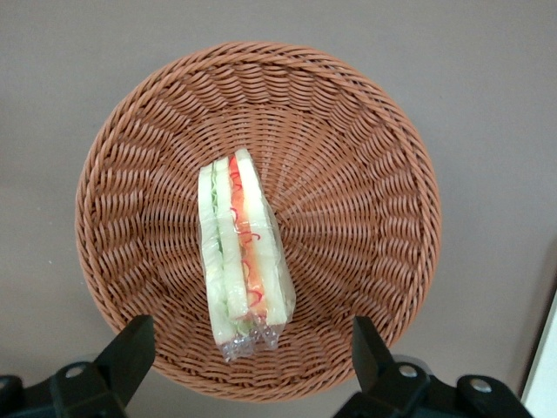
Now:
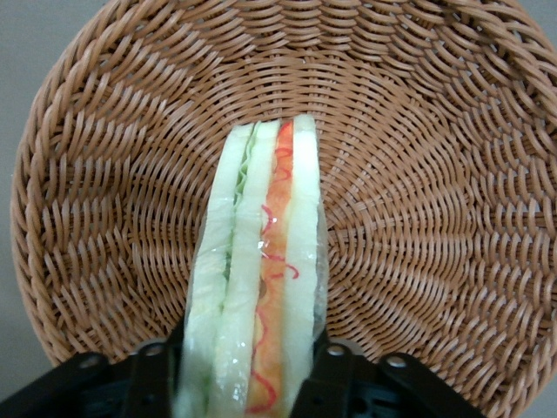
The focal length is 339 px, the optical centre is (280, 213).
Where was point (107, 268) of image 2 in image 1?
[146, 286]
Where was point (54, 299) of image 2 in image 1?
[121, 311]
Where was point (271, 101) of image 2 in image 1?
[211, 147]
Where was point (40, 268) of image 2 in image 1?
[107, 294]
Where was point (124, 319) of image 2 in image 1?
[168, 315]
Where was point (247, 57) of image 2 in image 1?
[187, 127]
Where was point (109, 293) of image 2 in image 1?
[152, 301]
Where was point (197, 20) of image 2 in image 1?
[149, 120]
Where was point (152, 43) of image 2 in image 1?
[129, 142]
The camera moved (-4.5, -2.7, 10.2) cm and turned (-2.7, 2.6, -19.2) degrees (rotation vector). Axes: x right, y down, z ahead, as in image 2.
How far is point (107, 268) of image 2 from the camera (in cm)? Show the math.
In image 1: (146, 286)
Lens distortion: small
Without the rotation = (146, 286) rotated by (2.7, -2.6, 19.2) degrees = (115, 220)
Disparity in y = 220 - 268 = -48 px
Pixels from centre = 220 - 213 = 7 px
Depth = (focal length * move down - pixels from centre * move ahead) / disparity = (339 * (-2.7) - 7 * 10.2) / (-48) = (-915.3 - 71.4) / (-48) = -986.7 / (-48) = 20.6 cm
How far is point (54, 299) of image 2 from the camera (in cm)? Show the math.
In image 1: (121, 311)
Lens distortion: small
Without the rotation = (121, 311) rotated by (2.7, -2.6, 19.2) degrees = (82, 235)
Disparity in y = 235 - 299 = -64 px
Pixels from centre = 235 - 213 = 22 px
Depth = (focal length * move down - pixels from centre * move ahead) / disparity = (339 * (-2.7) - 22 * 10.2) / (-64) = (-915.3 - 224.4) / (-64) = -1139.7 / (-64) = 17.8 cm
